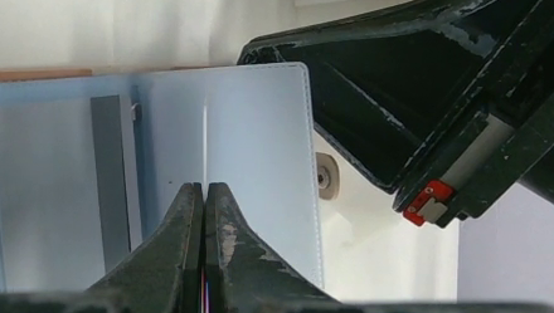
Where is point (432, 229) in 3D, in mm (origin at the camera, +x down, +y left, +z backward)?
(80, -171, -636)

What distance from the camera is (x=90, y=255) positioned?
16.3cm

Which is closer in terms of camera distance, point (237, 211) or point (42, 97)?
point (237, 211)

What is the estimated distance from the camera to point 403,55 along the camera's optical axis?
197 mm

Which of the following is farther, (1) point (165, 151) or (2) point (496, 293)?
(2) point (496, 293)

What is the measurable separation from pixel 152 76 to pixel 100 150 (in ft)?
0.119

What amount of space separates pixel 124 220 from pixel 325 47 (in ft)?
0.318

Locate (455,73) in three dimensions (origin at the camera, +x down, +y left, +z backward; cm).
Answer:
(-2.9, -6.0, -19.3)

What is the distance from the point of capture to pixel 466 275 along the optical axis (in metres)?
0.832

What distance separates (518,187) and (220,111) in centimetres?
70.7

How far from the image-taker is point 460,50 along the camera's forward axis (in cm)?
18.9

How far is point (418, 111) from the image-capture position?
203 mm

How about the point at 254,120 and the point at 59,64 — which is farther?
the point at 254,120

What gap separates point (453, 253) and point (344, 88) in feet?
1.942

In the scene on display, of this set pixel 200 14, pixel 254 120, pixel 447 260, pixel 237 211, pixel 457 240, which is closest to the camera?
pixel 237 211

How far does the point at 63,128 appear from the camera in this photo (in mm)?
152

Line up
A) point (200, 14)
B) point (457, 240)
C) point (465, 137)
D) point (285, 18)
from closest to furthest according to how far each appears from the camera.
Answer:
point (465, 137)
point (200, 14)
point (285, 18)
point (457, 240)

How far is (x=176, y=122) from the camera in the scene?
0.190 metres

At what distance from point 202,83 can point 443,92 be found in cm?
8.5

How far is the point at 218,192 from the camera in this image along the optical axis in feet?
0.428

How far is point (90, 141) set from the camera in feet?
0.530

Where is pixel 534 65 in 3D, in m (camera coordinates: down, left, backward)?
(-0.028, -0.077, -0.172)
